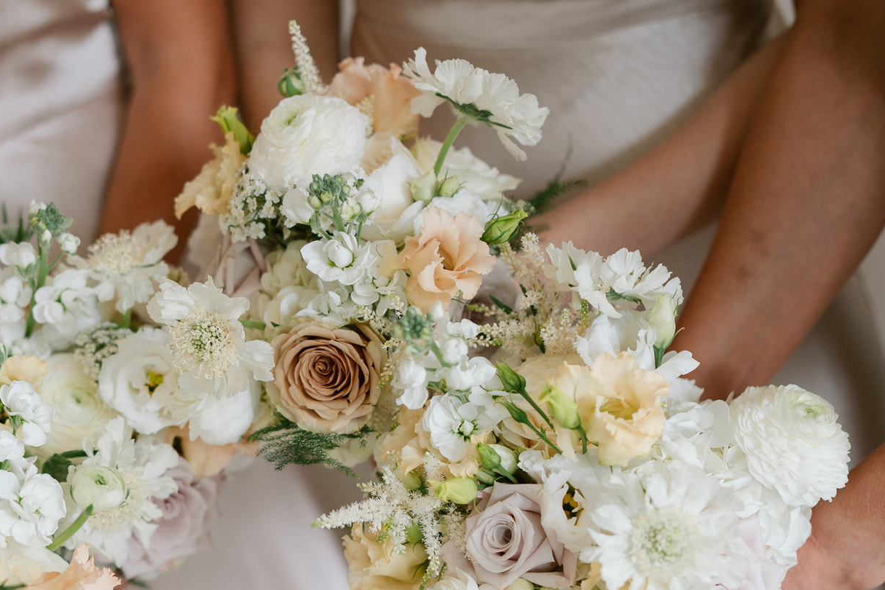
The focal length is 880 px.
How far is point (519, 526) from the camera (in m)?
0.40
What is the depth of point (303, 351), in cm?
45.1
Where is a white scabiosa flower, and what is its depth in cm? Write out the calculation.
Pixel: (663, 532)
Edge pixels: (582, 510), (745, 557)
Size in the image = sqrt((745 - 582)**2 + (557 - 510)**2) = 170 px
Physical size ~ 7.0 cm
Depth = focal length * physical size / size in the image = 880 * 7.0 / 170 = 36.2 cm
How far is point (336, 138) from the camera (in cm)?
45.6
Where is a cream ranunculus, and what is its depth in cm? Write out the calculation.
Pixel: (308, 140)
Edge pixels: (250, 163), (367, 118)
Size in the image = sqrt((367 - 250)**2 + (163 - 118)**2) = 125 px
Physical size ~ 6.6 cm
Depth = focal length * physical size / size in the image = 880 * 6.6 / 125 = 46.5 cm
